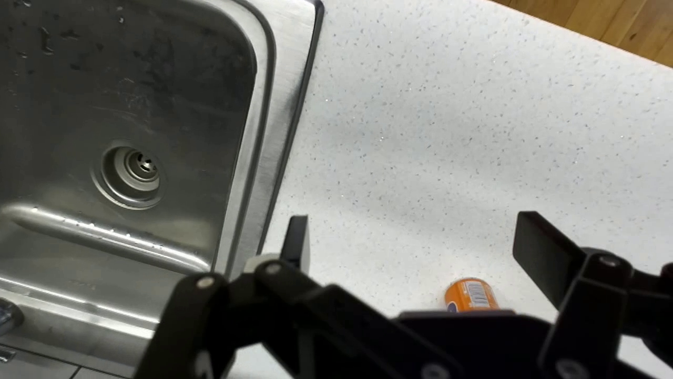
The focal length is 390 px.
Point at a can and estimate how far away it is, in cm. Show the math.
Pixel: (470, 295)
Endpoints: (443, 296), (492, 293)
Size in pixels = √((492 − 443)² + (296 − 293)²) = 49 px
Real size ≈ 5.7 cm
Distance from the camera = focal length × real size / size in pixels = 390 × 5.7 / 49 = 45.4 cm
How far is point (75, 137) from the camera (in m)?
0.539
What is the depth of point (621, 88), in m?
0.360
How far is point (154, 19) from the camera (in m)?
0.442
